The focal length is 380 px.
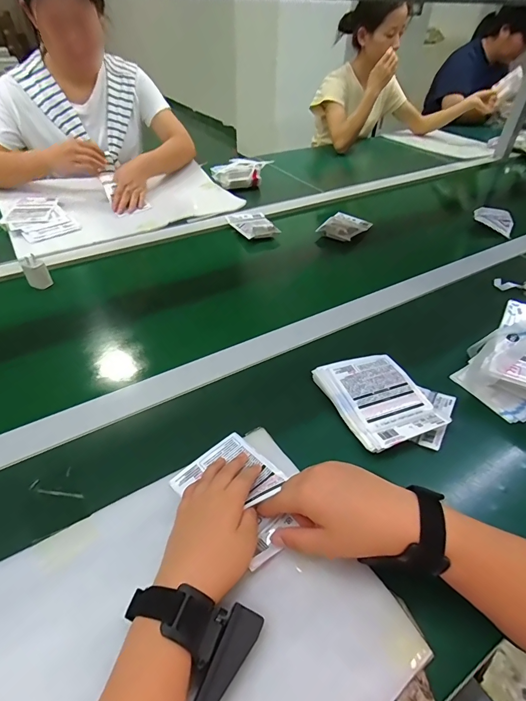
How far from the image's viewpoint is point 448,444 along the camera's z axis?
1.536ft

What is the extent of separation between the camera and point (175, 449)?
523 mm

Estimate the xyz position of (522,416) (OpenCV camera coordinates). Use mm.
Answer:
(344, 87, 502)

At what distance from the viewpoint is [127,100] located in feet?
3.528

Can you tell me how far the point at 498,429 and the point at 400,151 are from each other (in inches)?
50.53

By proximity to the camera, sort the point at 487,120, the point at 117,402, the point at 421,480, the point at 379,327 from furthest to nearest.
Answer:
the point at 487,120
the point at 379,327
the point at 117,402
the point at 421,480

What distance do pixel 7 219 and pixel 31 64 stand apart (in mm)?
448

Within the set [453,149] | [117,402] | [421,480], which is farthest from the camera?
[453,149]

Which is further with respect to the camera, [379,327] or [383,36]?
[383,36]

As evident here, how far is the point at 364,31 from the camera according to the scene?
4.082ft

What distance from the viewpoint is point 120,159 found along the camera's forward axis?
3.661 ft

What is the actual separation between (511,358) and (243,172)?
2.774 feet

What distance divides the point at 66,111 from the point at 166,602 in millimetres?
1197

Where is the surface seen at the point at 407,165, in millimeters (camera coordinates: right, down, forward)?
(557, -716, 1463)

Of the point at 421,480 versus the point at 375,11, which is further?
the point at 375,11

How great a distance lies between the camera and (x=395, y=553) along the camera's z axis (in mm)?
309

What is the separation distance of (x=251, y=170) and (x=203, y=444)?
852mm

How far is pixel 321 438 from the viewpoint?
50.3 cm

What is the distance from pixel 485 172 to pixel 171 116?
107.3cm

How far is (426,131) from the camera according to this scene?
152.3cm

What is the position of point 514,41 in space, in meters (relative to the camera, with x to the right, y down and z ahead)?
(1.003, -1.235, 1.511)

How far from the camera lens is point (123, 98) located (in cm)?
106.9

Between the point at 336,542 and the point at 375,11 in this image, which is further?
the point at 375,11
